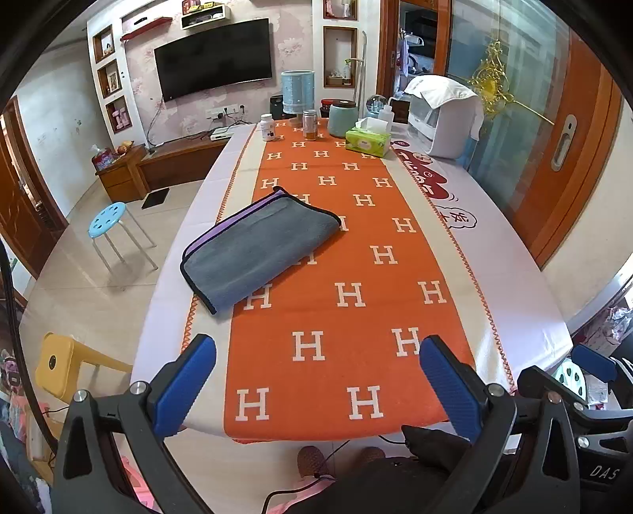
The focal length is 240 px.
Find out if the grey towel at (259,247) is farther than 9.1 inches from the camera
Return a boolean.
True
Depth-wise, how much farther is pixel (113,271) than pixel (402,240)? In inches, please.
36.6 inches
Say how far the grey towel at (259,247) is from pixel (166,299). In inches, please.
8.1 inches
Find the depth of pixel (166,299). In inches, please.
15.3 inches
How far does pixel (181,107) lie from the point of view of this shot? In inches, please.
69.5 inches
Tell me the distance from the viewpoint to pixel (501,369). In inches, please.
11.4 inches
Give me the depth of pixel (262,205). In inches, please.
20.8 inches
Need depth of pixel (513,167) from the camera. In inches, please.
22.1 inches
